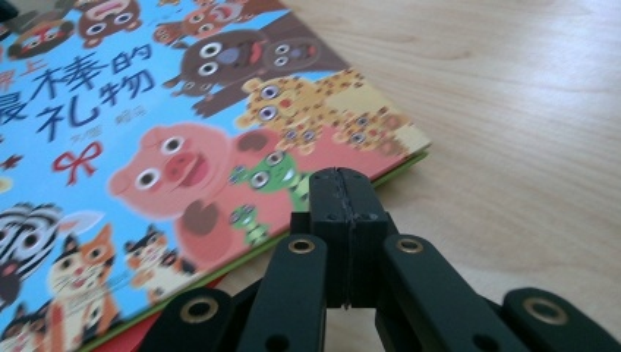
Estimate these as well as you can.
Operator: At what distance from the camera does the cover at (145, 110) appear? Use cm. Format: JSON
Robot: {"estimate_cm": 15.9}
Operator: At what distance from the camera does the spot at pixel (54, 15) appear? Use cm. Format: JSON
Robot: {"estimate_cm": 22.8}
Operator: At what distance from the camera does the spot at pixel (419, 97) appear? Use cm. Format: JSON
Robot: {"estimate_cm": 16.7}
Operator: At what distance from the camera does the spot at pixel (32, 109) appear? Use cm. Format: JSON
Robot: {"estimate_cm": 17.3}
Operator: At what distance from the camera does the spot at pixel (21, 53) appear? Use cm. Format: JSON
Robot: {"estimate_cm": 20.6}
